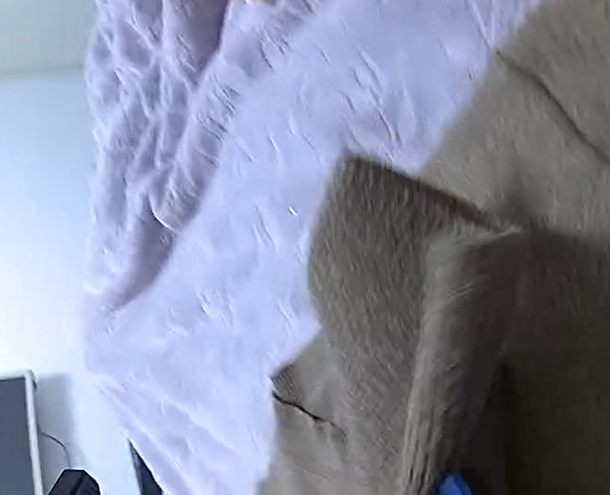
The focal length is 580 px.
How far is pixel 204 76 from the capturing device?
459 mm

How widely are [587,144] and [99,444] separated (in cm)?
172.4

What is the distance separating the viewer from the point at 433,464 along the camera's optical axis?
0.360 feet

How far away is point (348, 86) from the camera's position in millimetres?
238

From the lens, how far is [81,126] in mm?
2274

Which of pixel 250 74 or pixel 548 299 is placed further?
pixel 250 74

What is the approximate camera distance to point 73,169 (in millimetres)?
2141

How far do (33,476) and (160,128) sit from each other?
137.1 centimetres

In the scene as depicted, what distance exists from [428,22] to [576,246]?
0.098 meters

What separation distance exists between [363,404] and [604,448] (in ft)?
0.194

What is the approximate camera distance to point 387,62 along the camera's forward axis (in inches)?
8.13

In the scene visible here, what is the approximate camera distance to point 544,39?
0.400ft

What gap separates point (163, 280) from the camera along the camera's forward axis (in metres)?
0.598

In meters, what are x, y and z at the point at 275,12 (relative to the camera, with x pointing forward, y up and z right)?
(0.317, 0.137, -0.015)

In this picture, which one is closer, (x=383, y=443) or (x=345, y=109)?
(x=383, y=443)

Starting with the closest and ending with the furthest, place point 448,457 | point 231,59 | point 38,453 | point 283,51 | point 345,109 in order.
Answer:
1. point 448,457
2. point 345,109
3. point 283,51
4. point 231,59
5. point 38,453

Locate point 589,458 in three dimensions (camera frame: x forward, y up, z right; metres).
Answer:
(0.115, -0.046, 0.067)

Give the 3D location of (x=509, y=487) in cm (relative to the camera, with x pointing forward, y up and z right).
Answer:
(13.8, -6.2, 5.6)

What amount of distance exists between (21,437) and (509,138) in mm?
1742

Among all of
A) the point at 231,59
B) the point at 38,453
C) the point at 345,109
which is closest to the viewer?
the point at 345,109

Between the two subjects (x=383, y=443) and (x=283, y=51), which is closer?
(x=383, y=443)

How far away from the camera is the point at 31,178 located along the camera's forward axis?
207.9 cm

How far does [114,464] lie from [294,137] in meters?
1.539
